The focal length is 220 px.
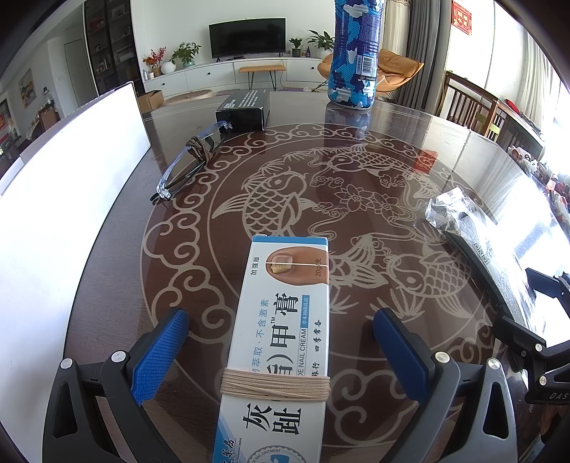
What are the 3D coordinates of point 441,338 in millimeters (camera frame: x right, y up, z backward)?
(103, -58, -103)

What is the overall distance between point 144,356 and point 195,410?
4.7cm

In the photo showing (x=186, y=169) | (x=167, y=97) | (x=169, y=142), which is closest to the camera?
(x=186, y=169)

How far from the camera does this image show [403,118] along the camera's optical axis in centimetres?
32.2

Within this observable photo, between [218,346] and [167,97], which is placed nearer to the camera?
[218,346]

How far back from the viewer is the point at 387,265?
135 millimetres

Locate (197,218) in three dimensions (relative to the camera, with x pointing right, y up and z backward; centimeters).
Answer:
(-6.3, 2.3, -16.0)

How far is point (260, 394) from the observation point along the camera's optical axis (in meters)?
0.07

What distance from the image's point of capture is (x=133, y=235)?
15.2 cm

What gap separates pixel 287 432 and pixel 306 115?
1.149 ft

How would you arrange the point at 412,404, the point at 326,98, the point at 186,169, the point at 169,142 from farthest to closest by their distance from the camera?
the point at 326,98, the point at 169,142, the point at 186,169, the point at 412,404

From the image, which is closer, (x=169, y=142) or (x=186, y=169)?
(x=186, y=169)

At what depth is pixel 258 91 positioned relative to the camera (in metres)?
0.27

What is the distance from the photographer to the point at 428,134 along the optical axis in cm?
28.8

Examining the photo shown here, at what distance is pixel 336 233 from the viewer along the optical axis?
0.15 metres

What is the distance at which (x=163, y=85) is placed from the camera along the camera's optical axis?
190.8cm

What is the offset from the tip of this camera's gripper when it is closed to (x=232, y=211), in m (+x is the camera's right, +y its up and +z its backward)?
(-0.036, 0.062, -0.034)

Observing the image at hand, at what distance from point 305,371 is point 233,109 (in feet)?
0.87

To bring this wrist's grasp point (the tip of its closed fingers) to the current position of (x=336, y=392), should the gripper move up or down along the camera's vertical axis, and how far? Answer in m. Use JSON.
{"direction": "down", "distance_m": 0.039}

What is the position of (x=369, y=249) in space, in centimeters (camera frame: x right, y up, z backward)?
(6.2, -0.1, -14.3)

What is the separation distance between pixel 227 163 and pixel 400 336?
0.20 m

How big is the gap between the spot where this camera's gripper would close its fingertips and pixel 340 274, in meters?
0.04

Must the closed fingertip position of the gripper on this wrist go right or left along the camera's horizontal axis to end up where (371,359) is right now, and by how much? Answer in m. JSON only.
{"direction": "right", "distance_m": 0.050}

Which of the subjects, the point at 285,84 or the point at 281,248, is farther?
the point at 285,84

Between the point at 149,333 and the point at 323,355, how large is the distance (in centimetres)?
7.5

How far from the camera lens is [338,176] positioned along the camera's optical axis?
0.626ft

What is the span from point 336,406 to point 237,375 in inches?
2.18
